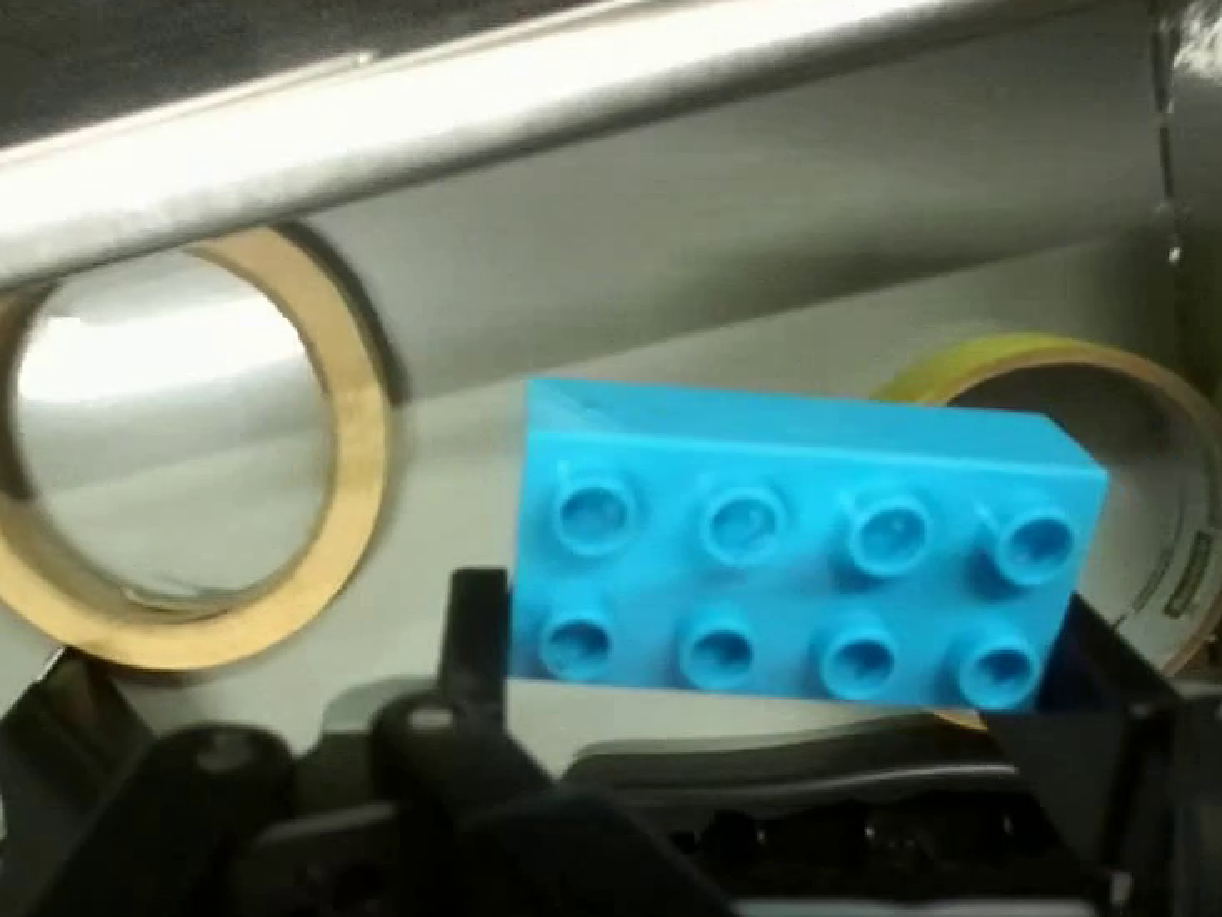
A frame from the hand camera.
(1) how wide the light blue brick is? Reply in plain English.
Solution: Something like 3.7 centimeters.
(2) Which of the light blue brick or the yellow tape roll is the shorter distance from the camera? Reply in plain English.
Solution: The light blue brick, it seems.
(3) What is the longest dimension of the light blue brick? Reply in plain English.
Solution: Best guess, 6.7 centimeters.
